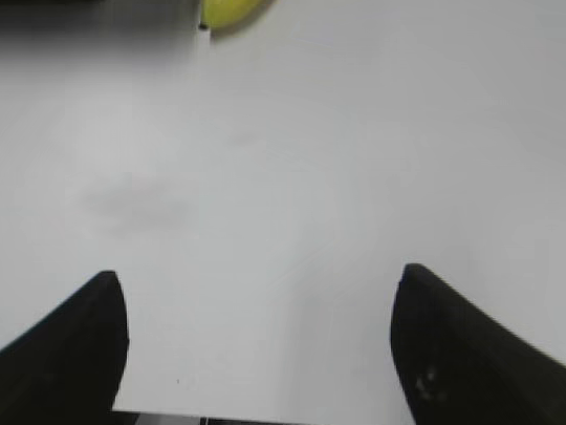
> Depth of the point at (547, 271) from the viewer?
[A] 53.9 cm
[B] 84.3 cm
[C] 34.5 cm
C
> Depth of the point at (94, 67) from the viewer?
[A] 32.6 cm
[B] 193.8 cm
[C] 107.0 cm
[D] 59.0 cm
A
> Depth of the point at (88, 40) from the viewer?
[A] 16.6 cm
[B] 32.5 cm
B
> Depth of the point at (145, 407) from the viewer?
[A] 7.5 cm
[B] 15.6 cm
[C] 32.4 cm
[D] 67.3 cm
C
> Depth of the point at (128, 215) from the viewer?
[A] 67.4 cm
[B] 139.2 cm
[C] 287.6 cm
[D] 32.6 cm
D
